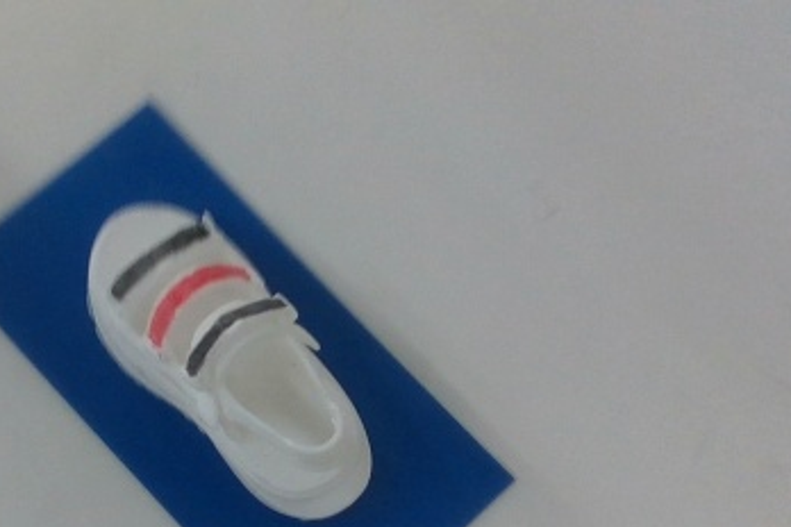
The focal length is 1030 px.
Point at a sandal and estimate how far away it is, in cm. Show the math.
Position in the image: (232, 366)
Endpoints: (103, 225), (356, 498)
Apparent size = √((356 − 103)² + (498 − 225)²) = 372 px
True size ≈ 12.9 cm
Depth = focal length × true size ÷ apparent size = 1030 × 12.9 ÷ 372 = 35.7 cm
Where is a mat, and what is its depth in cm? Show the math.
Position in the image: (426, 512)
Endpoints: (130, 469), (326, 286)
Apparent size = √((326 − 130)² + (469 − 286)²) = 268 px
True size ≈ 9.9 cm
Depth = focal length × true size ÷ apparent size = 1030 × 9.9 ÷ 268 = 38.0 cm
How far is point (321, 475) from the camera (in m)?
0.341
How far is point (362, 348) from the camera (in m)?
0.381
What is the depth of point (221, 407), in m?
0.332
